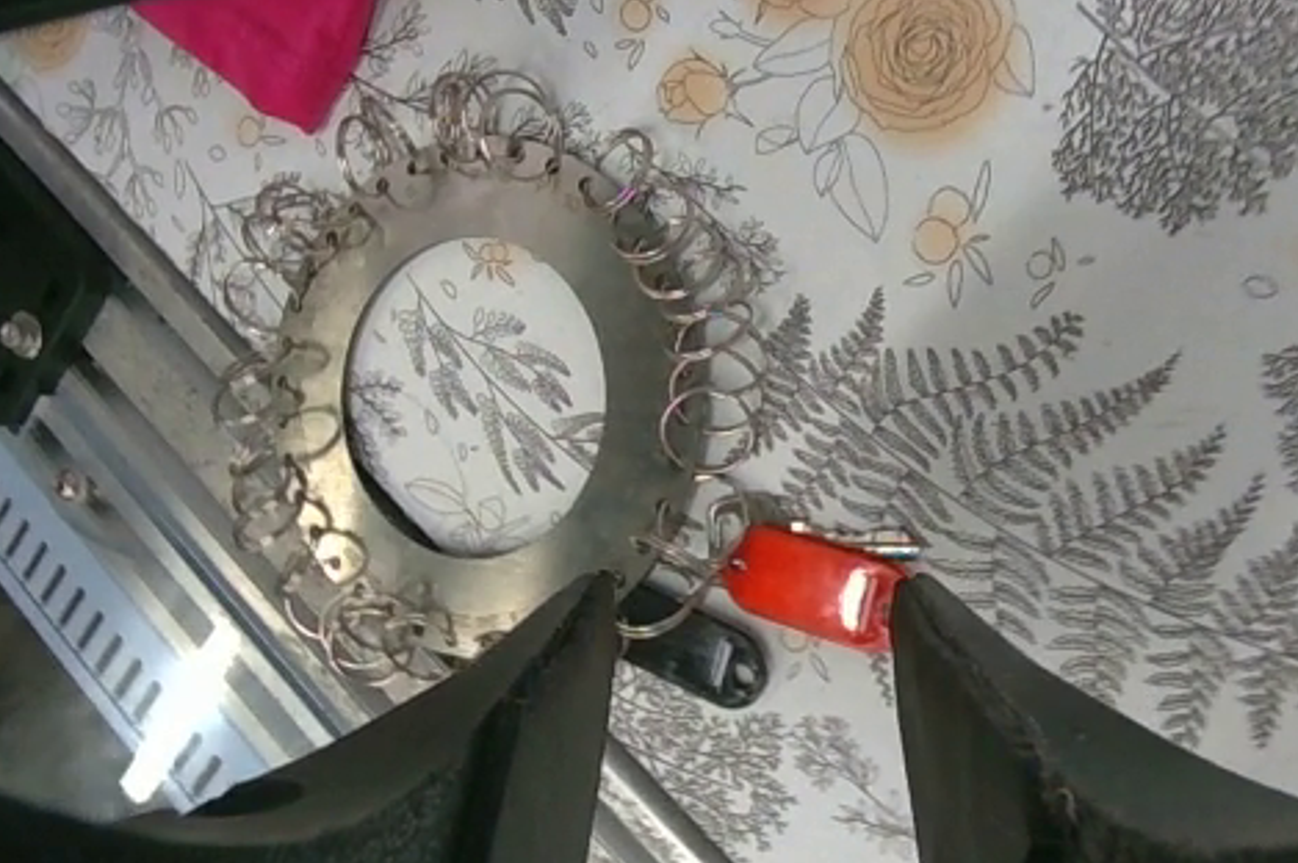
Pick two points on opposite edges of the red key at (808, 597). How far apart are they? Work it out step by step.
Real span ≈ 2.3 cm
Edge pixels: (798, 632), (827, 540)
Span in the image = √((827 - 798)² + (632 - 540)²) = 96 px
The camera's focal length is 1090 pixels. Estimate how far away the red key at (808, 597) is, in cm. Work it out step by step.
Distance from the camera = focal length × real span / span in the image = 1090 × 2.3 / 96 = 26.1 cm
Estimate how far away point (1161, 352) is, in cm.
23.1
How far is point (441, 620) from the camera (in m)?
0.30
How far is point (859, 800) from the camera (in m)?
0.26
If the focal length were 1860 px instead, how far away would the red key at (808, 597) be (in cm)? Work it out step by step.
Distance from the camera = focal length × real span / span in the image = 1860 × 2.3 / 96 = 44.6 cm
